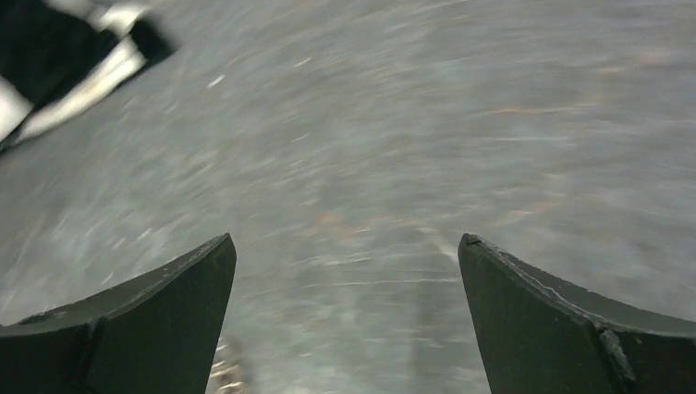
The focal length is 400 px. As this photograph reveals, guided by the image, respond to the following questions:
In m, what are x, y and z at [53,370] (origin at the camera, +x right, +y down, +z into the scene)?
(-0.045, 0.026, 0.060)

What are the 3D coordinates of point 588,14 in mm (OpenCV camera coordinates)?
(224, -170, 368)

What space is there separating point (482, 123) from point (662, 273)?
0.166m

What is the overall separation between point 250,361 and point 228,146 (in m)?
0.199

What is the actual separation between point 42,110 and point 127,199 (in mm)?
174

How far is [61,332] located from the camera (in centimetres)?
6.5

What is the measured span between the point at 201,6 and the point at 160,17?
2.31 inches

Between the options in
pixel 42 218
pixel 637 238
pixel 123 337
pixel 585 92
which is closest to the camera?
pixel 123 337

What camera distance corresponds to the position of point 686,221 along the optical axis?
0.881ft

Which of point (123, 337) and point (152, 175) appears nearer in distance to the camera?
point (123, 337)

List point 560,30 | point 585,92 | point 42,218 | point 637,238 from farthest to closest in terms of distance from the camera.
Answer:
point 42,218 > point 560,30 > point 585,92 > point 637,238

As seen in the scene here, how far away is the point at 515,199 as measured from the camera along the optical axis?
0.989 ft

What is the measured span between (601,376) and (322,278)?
249 millimetres

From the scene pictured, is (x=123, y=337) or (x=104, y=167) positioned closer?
(x=123, y=337)

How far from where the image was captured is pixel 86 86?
0.458m

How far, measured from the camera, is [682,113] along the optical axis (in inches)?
11.96

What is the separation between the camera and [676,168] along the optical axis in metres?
0.286

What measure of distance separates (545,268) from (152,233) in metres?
0.325

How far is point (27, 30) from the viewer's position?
0.417m

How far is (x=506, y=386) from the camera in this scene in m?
0.108

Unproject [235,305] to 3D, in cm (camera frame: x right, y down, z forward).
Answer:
(-8.8, 8.5, 31.1)

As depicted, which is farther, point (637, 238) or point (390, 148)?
point (390, 148)

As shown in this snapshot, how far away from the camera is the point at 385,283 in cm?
29.3
